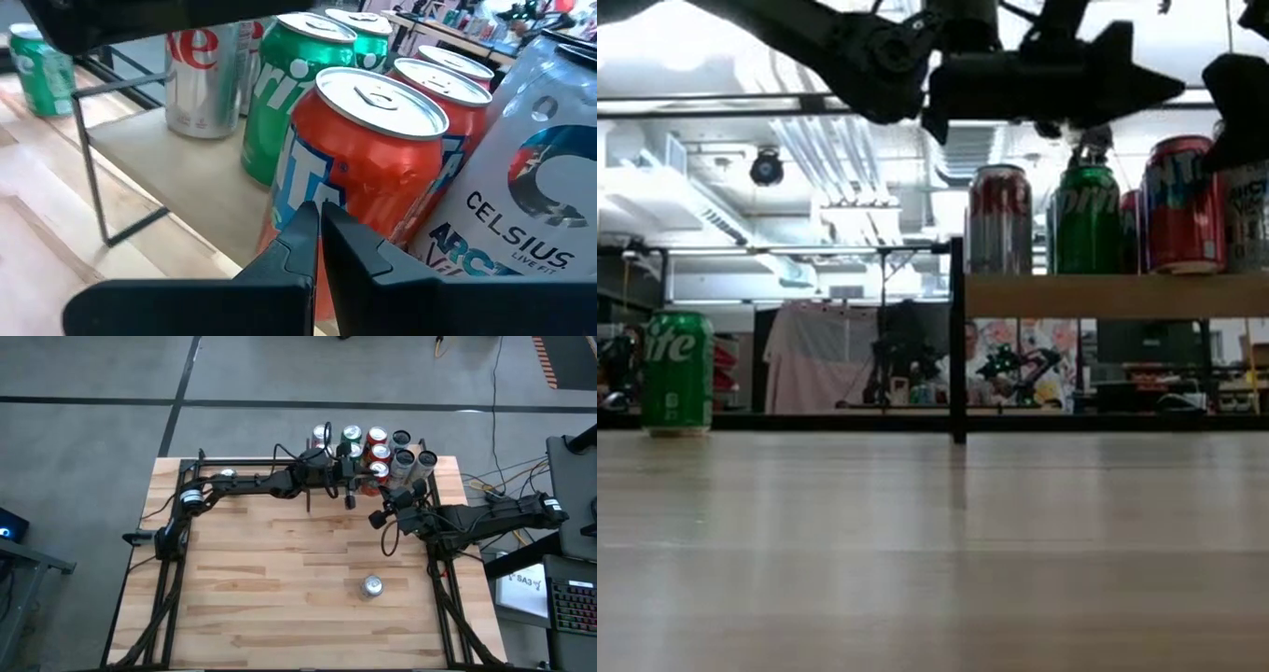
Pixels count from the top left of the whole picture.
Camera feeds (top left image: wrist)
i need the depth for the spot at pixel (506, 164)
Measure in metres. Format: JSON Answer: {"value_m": 0.106}
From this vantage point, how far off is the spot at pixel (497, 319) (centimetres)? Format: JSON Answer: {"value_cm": 3.6}
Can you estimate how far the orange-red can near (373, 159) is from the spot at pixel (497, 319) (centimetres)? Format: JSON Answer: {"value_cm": 6.9}
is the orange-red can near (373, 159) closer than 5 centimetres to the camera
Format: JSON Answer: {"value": false}
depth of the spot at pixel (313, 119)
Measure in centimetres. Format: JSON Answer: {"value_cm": 11.1}
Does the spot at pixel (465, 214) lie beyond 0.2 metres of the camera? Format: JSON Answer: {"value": false}
